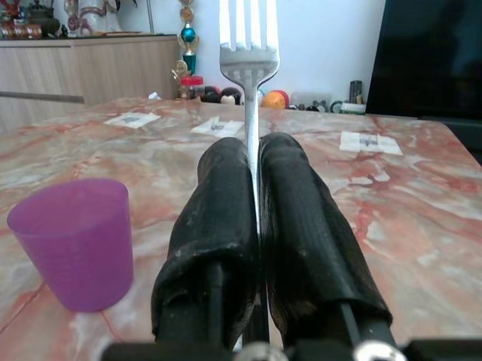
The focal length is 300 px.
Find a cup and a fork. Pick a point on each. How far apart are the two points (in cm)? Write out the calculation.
Cup: pixel (64, 248), depth ≈ 18.7 cm
Fork: pixel (251, 65), depth ≈ 11.7 cm
Gap in the image plane ≈ 14.4 cm
Depth gap = 18.7 - 11.7 = 7.0 cm
Total distance = √(gap in the image plane² + depth gap²) = √(14.4² + 7.0²) = 16.0 cm
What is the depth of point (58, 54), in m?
0.95
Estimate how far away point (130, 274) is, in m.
0.24
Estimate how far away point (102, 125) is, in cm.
66.8
